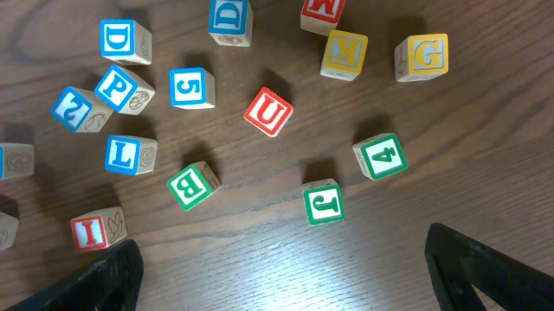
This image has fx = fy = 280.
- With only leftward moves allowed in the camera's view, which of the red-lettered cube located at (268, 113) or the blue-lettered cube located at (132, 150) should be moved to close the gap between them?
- The red-lettered cube
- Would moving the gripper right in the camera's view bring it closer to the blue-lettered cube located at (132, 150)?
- No
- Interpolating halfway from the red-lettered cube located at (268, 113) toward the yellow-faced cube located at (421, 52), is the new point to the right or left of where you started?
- Right
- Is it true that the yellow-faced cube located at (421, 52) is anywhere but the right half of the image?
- No
